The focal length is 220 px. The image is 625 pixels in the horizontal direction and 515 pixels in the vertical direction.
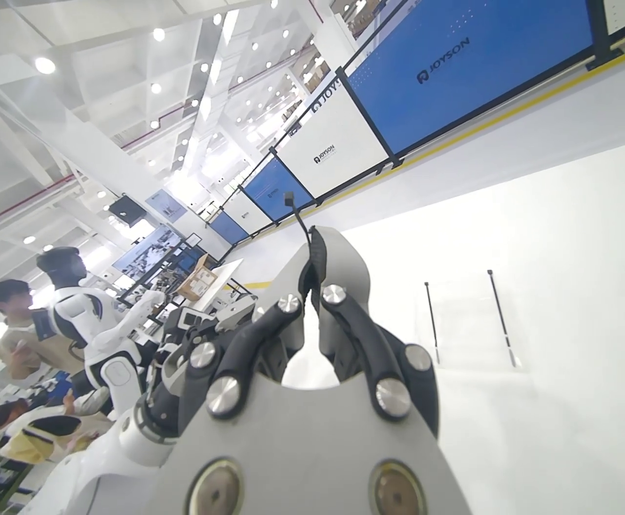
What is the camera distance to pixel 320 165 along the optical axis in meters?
2.691

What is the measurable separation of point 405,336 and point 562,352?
16.1 cm

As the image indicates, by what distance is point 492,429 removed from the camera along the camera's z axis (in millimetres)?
198

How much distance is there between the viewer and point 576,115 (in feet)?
4.273

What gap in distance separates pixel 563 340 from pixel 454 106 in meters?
2.232

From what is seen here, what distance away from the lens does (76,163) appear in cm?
299.1

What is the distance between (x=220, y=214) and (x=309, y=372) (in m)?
4.292

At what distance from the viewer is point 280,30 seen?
513.6 centimetres

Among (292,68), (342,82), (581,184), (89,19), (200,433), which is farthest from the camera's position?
(292,68)

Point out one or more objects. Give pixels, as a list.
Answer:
- zip tie [299, 220]

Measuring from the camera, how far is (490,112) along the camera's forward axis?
188.9 centimetres

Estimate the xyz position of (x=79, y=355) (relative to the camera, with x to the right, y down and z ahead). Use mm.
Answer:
(-1386, 636, 1222)

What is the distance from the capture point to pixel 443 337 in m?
0.284

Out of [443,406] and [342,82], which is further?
[342,82]

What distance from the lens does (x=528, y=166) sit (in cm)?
127.8

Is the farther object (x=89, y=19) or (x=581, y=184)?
(x=89, y=19)

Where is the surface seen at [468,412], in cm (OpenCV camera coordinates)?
(14.4, 17.0, 21.8)

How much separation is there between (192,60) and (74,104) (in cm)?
204.4
